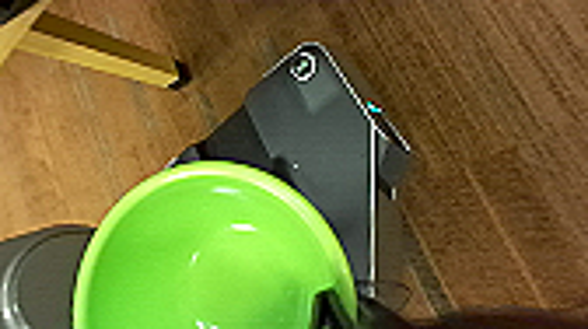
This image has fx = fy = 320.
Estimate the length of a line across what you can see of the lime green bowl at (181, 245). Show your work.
Real size ≈ 12.7 cm
Edges: (89, 245), (337, 245)
Size in the image = 337 − 89 = 248 px
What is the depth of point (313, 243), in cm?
16.7
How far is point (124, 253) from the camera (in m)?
0.17
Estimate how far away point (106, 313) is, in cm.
16.0
